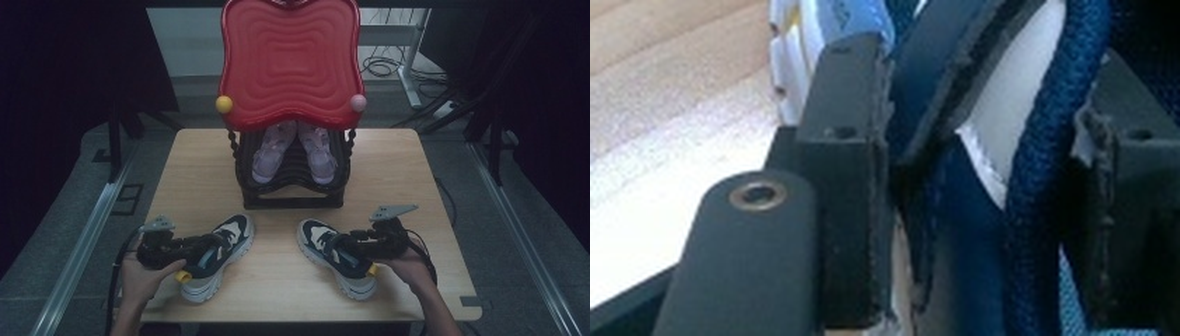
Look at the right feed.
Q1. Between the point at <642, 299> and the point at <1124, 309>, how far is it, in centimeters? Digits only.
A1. 5

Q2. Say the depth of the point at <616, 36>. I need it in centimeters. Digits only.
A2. 17

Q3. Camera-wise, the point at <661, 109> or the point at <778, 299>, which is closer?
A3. point at <778, 299>

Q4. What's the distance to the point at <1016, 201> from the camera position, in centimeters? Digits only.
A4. 8

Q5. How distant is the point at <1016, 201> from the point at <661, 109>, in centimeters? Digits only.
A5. 11

